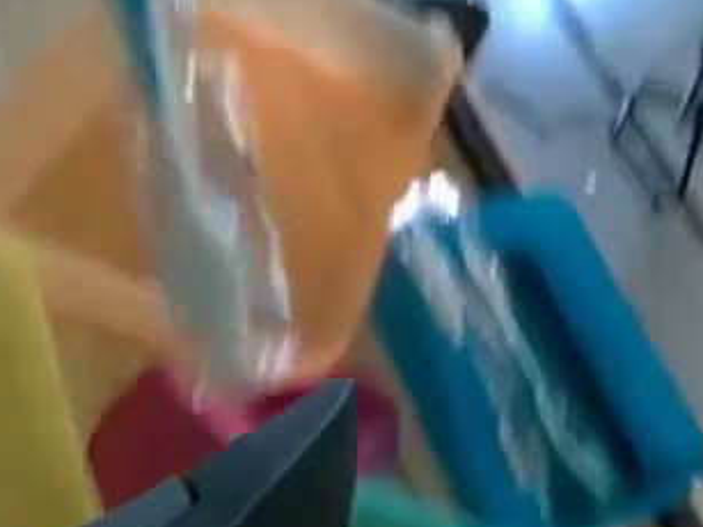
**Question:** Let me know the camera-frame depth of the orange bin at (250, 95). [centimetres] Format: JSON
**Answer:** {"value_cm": 48.2}

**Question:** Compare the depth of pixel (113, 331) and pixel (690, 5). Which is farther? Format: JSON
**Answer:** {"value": "pixel (690, 5)"}

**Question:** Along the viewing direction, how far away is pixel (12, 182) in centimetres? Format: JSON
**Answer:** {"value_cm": 38.8}

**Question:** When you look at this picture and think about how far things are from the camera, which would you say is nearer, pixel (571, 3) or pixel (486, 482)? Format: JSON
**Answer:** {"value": "pixel (486, 482)"}

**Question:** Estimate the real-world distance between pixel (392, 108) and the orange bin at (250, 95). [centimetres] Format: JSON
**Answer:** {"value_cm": 9.3}

